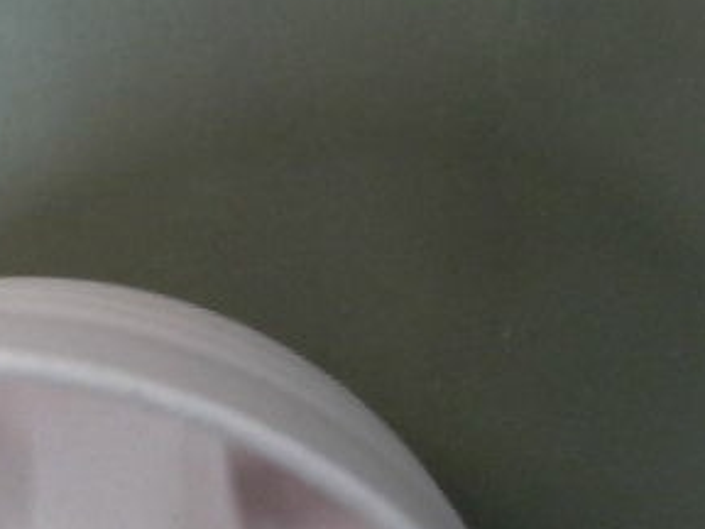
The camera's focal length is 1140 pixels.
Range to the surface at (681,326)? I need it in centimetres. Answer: roughly 15.6 cm
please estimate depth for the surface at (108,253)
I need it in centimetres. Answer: roughly 15.2 cm
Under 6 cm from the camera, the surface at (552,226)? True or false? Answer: false
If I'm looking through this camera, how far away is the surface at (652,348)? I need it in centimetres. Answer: roughly 15.7 cm
